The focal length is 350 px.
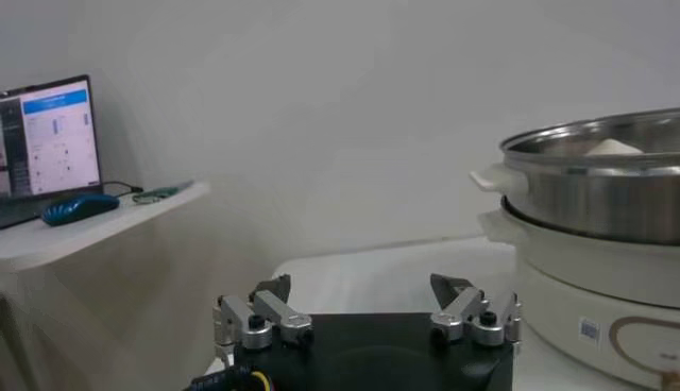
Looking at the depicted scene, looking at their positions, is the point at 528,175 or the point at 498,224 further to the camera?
the point at 498,224

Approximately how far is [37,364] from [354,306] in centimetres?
103.6

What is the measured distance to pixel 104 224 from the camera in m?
0.435

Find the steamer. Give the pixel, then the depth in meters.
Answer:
(595,181), 0.290 meters

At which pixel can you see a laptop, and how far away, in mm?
(44, 138), 732 mm

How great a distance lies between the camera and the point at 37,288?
91.6cm

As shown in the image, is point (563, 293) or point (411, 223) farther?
point (411, 223)

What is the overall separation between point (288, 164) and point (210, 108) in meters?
0.201

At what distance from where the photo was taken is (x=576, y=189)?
1.003 feet

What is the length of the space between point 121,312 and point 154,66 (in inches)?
24.54

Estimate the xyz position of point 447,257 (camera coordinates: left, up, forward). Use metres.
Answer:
(-0.195, -0.110, 0.650)

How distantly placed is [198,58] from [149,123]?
184 millimetres

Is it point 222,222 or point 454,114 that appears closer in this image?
point 454,114

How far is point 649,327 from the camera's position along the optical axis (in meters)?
0.290

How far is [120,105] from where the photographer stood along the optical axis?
0.764 m

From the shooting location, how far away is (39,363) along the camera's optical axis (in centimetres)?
98.2

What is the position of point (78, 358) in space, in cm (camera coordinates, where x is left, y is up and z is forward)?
(73.5, -44.2, 95.7)

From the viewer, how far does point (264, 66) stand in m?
0.699

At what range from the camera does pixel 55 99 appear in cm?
72.2
